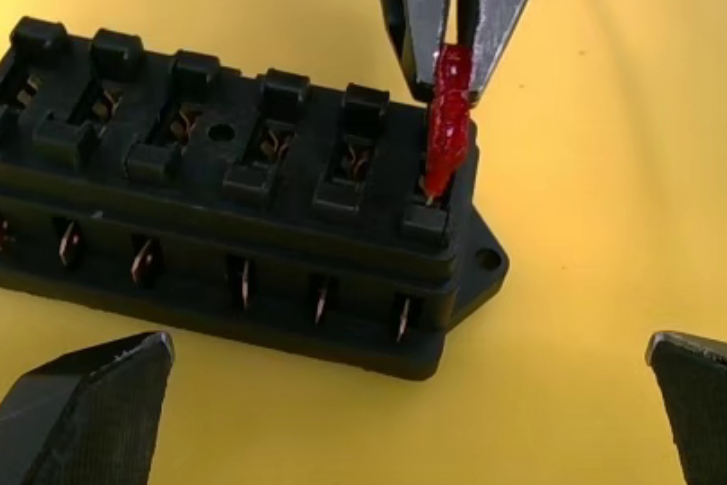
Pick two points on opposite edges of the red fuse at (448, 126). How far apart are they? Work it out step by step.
Real span ~ 2.4 cm
Edges: (442, 194), (456, 45)
Span in pixels = sqrt((456 - 442)**2 + (194 - 45)**2) = 150 px
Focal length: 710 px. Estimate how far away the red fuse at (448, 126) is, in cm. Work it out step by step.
Depth = focal length * real span / span in pixels = 710 * 2.4 / 150 = 11.4 cm
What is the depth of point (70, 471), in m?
0.067
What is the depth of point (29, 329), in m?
0.132
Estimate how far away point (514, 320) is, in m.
0.141
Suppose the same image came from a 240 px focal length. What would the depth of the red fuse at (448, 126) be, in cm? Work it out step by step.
Depth = focal length * real span / span in pixels = 240 * 2.4 / 150 = 3.8 cm
